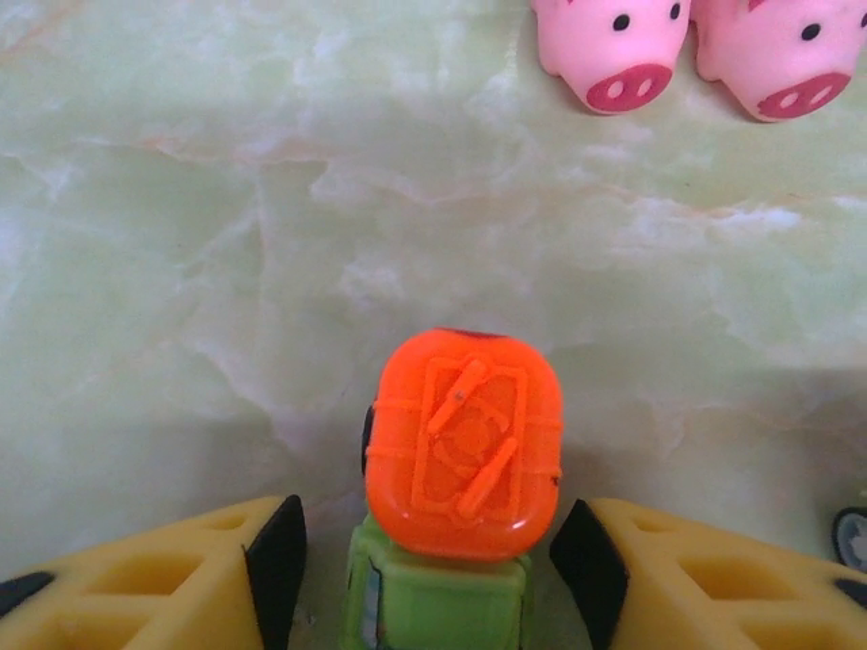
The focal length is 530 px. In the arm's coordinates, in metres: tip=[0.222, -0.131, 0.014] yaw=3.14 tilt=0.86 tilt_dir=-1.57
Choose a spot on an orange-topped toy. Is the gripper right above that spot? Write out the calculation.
Orange-topped toy: pixel (468, 406)
Spot straight below the gripper: (439, 490)
Offset right in the image ≈ 0.004 m
Offset up in the image ≈ 0.009 m
Image right, in the arm's axes = (cos(yaw), sin(yaw)) = (cos(3.14), sin(3.14)) = (-1.000, 0.002)
Image up, in the arm's axes = (-sin(yaw), cos(yaw)) = (-0.002, -1.000)
Move = offset right × image right + offset up × image up = 0.004 × (-1.000, 0.002) + 0.009 × (-0.002, -1.000) = (-0.004, -0.009) m
Goal = tip + move = (0.222, -0.131) + (-0.004, -0.009) = (0.218, -0.140) m
Length of the move = √((-0.004)² + (-0.009)²) = 0.010 m
Lined up (within 0.02 m)? 0.010 < 0.02, so yes
